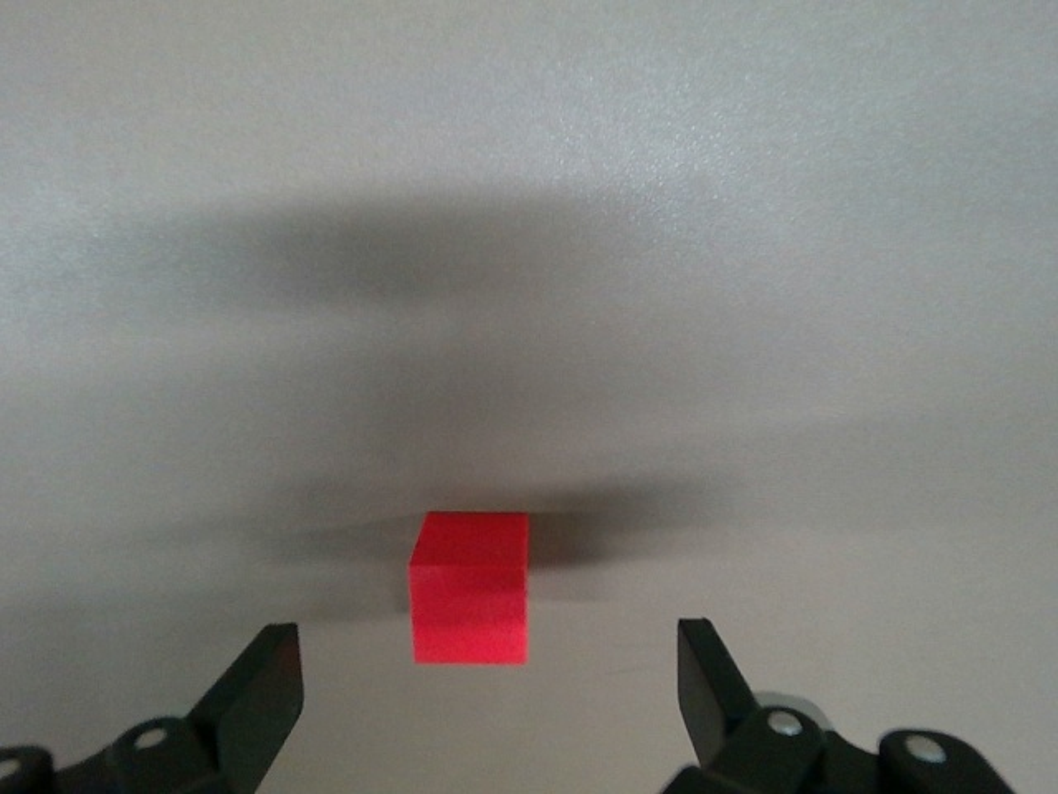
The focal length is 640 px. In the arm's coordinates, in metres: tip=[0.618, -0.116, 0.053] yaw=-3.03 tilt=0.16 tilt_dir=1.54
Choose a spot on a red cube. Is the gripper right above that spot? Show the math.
Red cube: at (468, 569)
Where the gripper would land: (497, 574)
Offset right in the image ≈ -0.009 m
Offset up in the image ≈ 0.001 m
Image right, in the arm's axes = (cos(yaw), sin(yaw)) = (cos(-3.03), sin(-3.03)) = (-0.994, -0.111)
Image up, in the arm's axes = (-sin(yaw), cos(yaw)) = (0.111, -0.994)
Move = offset right × image right + offset up × image up = -0.009 × (-0.994, -0.111) + 0.001 × (0.111, -0.994) = (0.009, 0.000) m
New position = tip + move = (0.618, -0.116) + (0.009, 0.000) = (0.627, -0.116) m
Distance to move = √(0.009² + 0.000²) = 0.009 m
Lined up (within 0.02 m)? 0.009 < 0.02, so yes
